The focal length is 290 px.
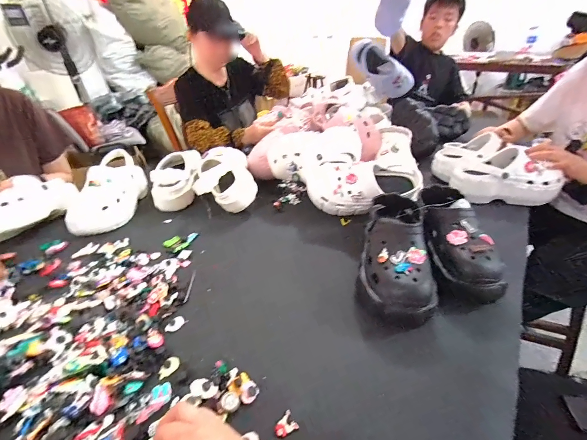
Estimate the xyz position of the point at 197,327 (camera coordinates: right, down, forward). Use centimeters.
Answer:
(-15.1, 17.0, 45.8)

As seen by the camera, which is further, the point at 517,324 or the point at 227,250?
the point at 227,250

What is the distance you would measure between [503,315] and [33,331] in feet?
2.307

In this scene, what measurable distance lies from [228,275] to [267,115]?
777 mm

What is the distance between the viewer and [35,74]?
77.11 inches

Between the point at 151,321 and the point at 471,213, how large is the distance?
55.7 cm

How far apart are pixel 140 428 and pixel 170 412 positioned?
76mm

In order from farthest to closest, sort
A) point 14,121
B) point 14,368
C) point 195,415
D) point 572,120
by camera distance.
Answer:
point 572,120 → point 14,121 → point 14,368 → point 195,415

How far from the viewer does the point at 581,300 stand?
973mm

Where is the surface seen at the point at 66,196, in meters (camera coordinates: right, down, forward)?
(-0.588, -0.060, 0.750)

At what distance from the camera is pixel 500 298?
43.7 centimetres

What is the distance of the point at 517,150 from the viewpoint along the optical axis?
66.2cm

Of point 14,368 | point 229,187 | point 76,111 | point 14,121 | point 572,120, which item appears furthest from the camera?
point 76,111

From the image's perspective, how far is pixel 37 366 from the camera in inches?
15.80

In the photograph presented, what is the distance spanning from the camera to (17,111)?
765mm

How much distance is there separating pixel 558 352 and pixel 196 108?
5.522ft

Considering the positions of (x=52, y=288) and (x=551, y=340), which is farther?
(x=551, y=340)

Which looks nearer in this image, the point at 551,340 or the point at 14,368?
the point at 14,368

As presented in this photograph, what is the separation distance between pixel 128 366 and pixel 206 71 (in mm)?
1112

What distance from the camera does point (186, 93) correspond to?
1163mm

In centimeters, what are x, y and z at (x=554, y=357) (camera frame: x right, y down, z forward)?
(98.2, 51.8, 108.7)

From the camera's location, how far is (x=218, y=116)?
1.255 m

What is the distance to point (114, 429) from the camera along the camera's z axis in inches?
12.95
